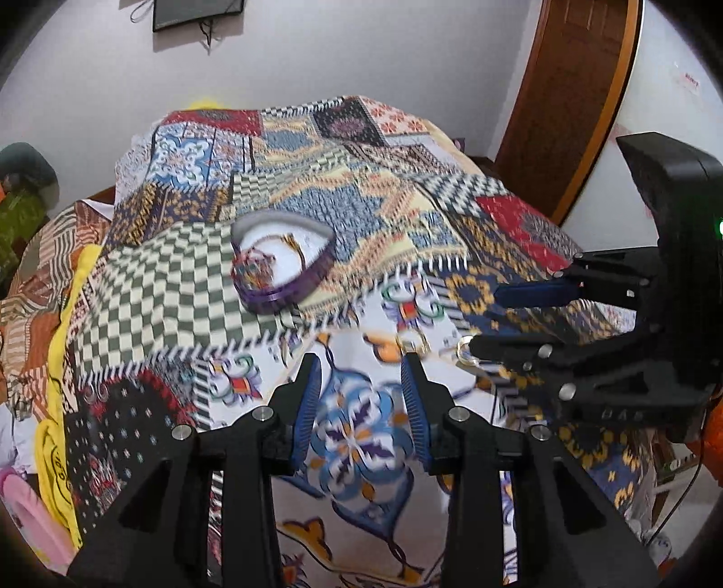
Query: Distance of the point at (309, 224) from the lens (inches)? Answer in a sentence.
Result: From the lens, the point at (309, 224) is about 10.1 inches away.
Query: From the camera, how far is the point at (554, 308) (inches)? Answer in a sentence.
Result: The picture puts the point at (554, 308) at a depth of 7.7 inches.
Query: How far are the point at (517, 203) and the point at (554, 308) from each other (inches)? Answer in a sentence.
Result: Taking depth into account, the point at (517, 203) and the point at (554, 308) are 9.2 inches apart.
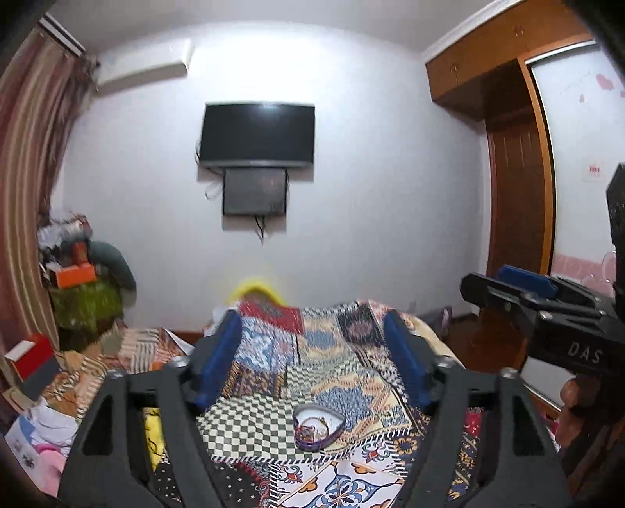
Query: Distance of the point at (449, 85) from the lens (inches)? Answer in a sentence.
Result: From the lens, the point at (449, 85) is about 53.5 inches away.
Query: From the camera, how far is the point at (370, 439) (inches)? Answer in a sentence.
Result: The picture puts the point at (370, 439) at a depth of 12.0 inches.
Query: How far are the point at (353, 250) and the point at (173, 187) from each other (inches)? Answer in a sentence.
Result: Taking depth into account, the point at (353, 250) and the point at (173, 187) are 51.2 inches apart.
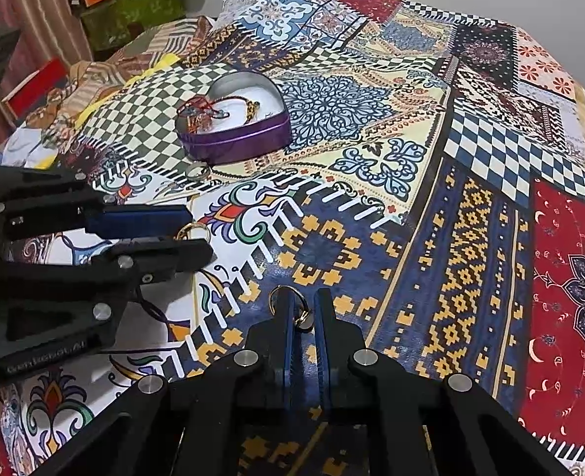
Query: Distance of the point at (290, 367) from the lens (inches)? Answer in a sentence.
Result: From the lens, the point at (290, 367) is about 3.1 inches away.
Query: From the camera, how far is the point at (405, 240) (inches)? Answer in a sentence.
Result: The picture puts the point at (405, 240) at a depth of 6.2 inches.
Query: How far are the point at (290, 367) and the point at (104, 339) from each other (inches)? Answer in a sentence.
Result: Taking depth into account, the point at (290, 367) and the point at (104, 339) are 2.7 inches apart.
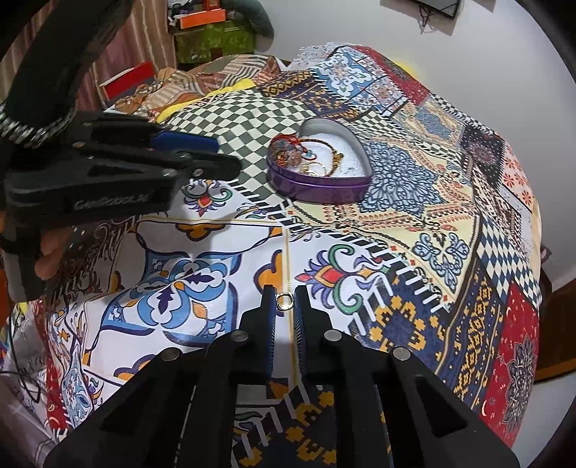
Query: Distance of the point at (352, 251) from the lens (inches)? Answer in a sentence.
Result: From the lens, the point at (352, 251) is about 5.5 inches away.
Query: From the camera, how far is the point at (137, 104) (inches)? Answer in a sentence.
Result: The picture puts the point at (137, 104) at a depth of 21.9 inches.
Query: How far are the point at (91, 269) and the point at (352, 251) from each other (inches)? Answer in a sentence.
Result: Taking depth into account, the point at (91, 269) and the point at (352, 251) are 8.6 inches apart.
